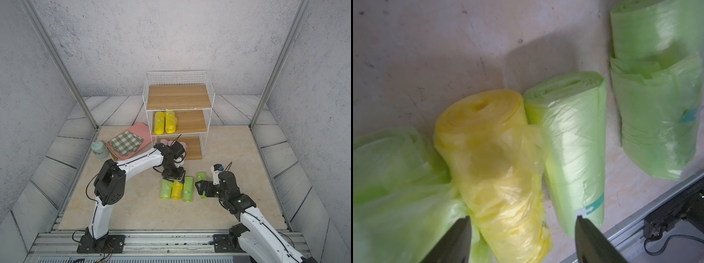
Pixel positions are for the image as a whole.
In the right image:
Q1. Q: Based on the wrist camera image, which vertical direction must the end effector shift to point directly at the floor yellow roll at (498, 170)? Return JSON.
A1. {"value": "up"}

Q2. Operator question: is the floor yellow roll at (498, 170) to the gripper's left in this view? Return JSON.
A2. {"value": true}

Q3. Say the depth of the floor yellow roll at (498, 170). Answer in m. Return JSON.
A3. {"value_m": 0.09}

